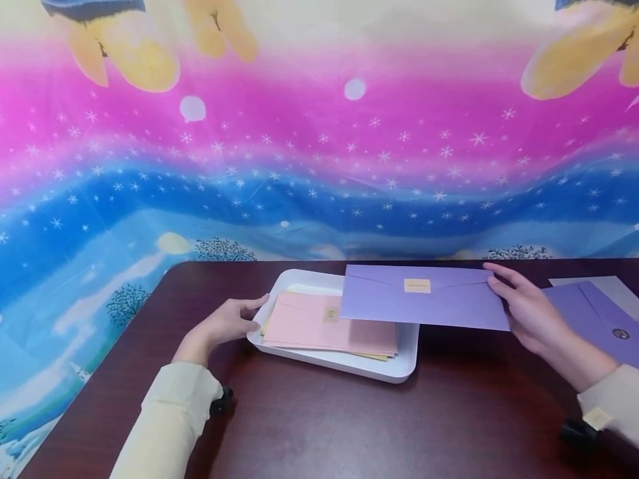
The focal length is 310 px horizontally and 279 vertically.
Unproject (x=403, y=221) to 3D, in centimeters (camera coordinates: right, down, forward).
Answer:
(14.2, -3.4, 53.6)

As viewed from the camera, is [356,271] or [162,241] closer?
[356,271]

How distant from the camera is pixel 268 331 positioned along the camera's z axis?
21.23 inches

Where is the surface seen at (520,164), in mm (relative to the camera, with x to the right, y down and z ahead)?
(269, -112, 424)

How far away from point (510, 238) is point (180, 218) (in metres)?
0.658

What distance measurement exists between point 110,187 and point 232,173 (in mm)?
245

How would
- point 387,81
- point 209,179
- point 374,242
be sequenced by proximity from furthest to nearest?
point 374,242
point 209,179
point 387,81

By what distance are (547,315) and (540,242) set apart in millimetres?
283

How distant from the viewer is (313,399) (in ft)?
1.483

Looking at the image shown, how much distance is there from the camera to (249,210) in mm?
585

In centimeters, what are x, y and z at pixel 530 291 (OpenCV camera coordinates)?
(27.6, 7.6, 41.6)

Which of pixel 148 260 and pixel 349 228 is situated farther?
pixel 148 260

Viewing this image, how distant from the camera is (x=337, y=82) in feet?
1.299

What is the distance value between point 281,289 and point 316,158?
0.928 ft

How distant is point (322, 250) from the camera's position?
668 millimetres

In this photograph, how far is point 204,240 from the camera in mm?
686

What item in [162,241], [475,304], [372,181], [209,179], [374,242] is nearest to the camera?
[475,304]

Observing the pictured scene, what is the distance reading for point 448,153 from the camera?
1.433ft

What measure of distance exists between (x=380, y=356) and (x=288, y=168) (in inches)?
14.59

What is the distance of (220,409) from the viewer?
1.412 feet

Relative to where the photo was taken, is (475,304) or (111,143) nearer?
(475,304)

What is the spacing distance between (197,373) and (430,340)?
0.359 m

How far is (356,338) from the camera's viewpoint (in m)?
0.516
